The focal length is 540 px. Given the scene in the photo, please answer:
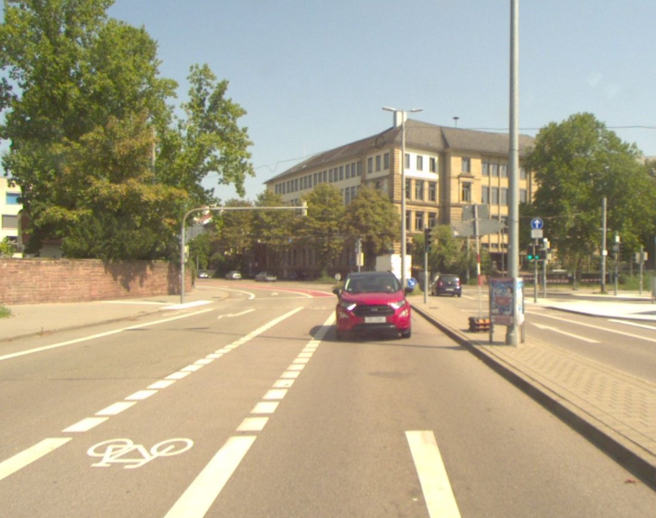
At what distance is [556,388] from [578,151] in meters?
64.0

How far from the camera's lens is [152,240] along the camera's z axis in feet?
104

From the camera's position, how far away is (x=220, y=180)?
119 feet

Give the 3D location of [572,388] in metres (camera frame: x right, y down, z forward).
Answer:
(3.11, 1.63, 6.54)

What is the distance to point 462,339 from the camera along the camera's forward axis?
1143 cm

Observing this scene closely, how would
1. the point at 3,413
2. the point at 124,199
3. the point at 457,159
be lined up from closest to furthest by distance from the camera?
the point at 3,413 < the point at 124,199 < the point at 457,159

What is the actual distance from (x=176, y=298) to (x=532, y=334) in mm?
26241

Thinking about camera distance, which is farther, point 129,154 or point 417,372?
point 129,154

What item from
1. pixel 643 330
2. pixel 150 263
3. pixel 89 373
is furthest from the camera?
pixel 150 263

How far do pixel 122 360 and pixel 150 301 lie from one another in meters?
21.2

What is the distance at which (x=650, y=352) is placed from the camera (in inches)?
407

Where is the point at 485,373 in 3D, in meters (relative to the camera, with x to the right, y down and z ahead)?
(2.52, 1.81, 8.33)

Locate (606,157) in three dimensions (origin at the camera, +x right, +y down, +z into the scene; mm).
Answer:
(32871, -11789, 61492)

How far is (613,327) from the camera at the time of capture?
15.2m

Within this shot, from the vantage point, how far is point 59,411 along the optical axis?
278 inches

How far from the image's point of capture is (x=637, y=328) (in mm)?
15147

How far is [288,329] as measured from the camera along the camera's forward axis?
16423 millimetres

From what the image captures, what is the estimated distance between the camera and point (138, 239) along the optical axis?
32.0 m

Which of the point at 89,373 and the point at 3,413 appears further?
the point at 89,373

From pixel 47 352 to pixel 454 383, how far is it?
9714 millimetres

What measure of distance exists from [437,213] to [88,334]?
222 feet

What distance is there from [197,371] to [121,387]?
1583 millimetres

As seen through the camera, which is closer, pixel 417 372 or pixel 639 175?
pixel 417 372
